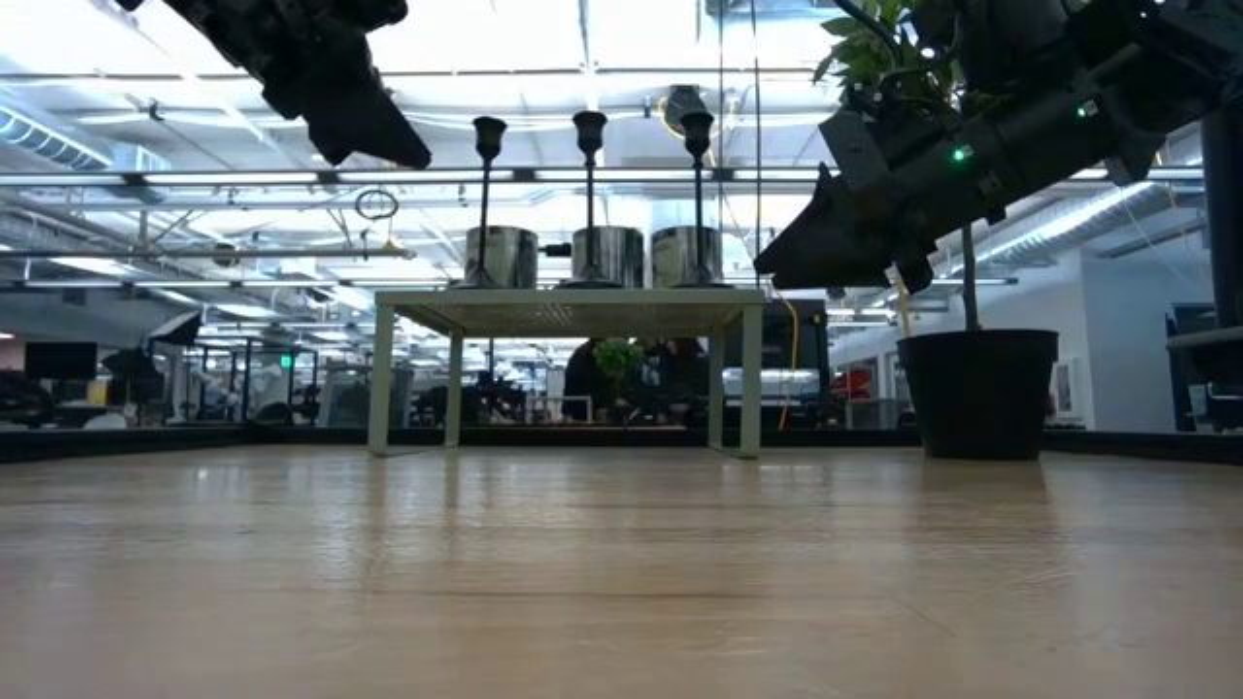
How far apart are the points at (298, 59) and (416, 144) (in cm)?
7.5
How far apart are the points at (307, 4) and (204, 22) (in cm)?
5.9
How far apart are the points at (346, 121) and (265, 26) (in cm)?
6.7
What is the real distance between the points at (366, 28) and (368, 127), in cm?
9.3
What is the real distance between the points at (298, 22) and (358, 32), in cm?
3.3
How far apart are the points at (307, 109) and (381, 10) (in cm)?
9.8
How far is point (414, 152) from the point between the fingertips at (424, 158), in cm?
0.9
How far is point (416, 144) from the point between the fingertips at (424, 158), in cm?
1.1
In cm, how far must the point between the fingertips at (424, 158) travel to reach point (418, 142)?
1.1
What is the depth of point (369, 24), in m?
0.42
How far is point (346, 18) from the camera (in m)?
0.40
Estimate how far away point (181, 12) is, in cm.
37.7
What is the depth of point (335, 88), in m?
0.38
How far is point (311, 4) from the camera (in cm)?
36.6
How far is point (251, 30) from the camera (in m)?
0.33
